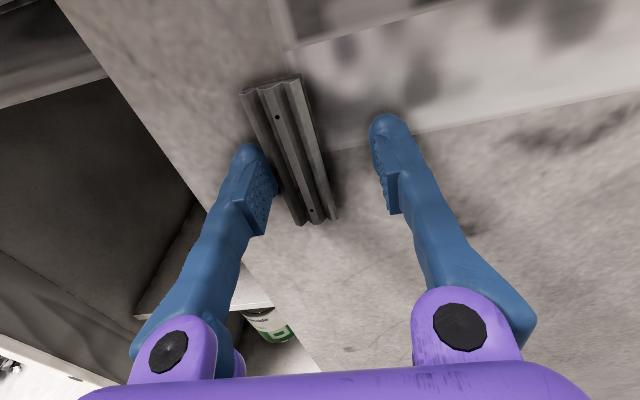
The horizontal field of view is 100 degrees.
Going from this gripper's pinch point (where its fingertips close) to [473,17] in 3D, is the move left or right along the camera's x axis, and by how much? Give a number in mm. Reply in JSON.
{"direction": "right", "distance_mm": 56}

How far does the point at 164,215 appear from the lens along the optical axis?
56.9 centimetres

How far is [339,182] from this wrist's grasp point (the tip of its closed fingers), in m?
0.022

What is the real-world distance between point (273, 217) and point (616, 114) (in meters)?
0.175

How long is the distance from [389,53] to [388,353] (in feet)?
1.029

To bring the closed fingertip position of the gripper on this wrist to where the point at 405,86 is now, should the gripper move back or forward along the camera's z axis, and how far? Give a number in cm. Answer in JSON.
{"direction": "back", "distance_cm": 2.0}

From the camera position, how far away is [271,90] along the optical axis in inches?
4.21

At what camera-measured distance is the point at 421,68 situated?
0.110 m

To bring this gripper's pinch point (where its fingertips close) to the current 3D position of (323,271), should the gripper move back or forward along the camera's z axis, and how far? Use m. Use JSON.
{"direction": "forward", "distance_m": 0.072}

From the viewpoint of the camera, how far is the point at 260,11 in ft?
0.325

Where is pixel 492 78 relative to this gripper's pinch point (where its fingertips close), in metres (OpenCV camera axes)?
(0.071, -0.029, -0.023)

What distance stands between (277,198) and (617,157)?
0.175 meters

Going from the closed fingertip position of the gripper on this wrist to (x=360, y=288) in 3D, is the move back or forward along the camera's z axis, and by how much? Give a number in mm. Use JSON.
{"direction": "forward", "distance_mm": 87}

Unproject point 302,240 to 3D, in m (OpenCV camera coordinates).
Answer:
(-0.012, 0.027, 0.183)

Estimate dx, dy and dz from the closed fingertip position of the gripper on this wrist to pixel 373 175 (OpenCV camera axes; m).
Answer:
(0.029, 0.008, 0.012)

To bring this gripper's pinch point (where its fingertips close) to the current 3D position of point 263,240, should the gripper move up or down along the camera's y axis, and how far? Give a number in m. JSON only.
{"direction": "down", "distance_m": 0.049}

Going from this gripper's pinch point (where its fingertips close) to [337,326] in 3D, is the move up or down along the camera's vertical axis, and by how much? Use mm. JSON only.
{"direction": "down", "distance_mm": 146}

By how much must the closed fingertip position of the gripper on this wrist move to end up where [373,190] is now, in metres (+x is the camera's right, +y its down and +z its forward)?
(0.030, 0.016, 0.019)

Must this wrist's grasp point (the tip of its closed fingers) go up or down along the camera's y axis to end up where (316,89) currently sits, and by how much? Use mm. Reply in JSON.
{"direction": "up", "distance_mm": 26}

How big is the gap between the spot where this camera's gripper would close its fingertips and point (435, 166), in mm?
61
